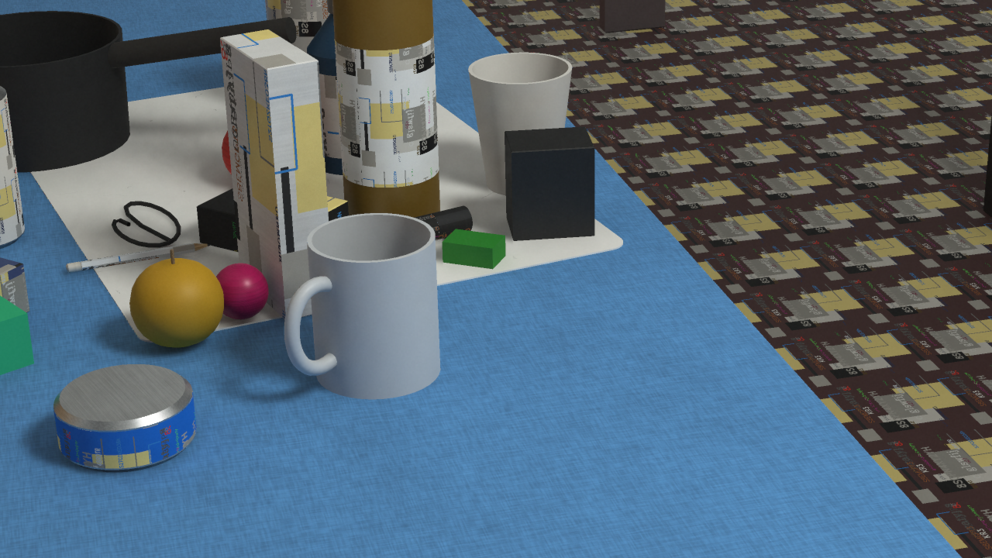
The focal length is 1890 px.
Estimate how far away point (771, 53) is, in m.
4.62
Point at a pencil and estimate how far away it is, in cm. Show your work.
Position in the image: (133, 256)
Edge pixels: (66, 268), (211, 244)
Apparent size = sqrt((211 - 66)^2 + (268 - 244)^2) = 147 px
Real size ≈ 11.1 cm
Distance = focal length * real size / apparent size = 1890 * 11.1 / 147 = 142.7 cm
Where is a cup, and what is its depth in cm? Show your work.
Position in the image: (516, 102)
Edge pixels: (478, 128), (565, 114)
Apparent size = sqrt((565 - 478)^2 + (128 - 114)^2) = 88 px
Real size ≈ 7.1 cm
Distance = focal length * real size / apparent size = 1890 * 7.1 / 88 = 152.5 cm
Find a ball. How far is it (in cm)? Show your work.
Position in the image: (242, 291)
Edge pixels: (238, 263), (249, 317)
Apparent size = sqrt((249 - 238)^2 + (317 - 263)^2) = 55 px
Real size ≈ 3.9 cm
Distance = focal length * real size / apparent size = 1890 * 3.9 / 55 = 134.0 cm
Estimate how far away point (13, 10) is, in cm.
209.8
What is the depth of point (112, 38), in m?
1.71
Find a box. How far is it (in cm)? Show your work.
Position in the image: (549, 183)
Edge pixels: (548, 128), (552, 237)
Apparent size = sqrt((552 - 548)^2 + (237 - 128)^2) = 109 px
Real size ≈ 8.4 cm
Distance = focal length * real size / apparent size = 1890 * 8.4 / 109 = 145.7 cm
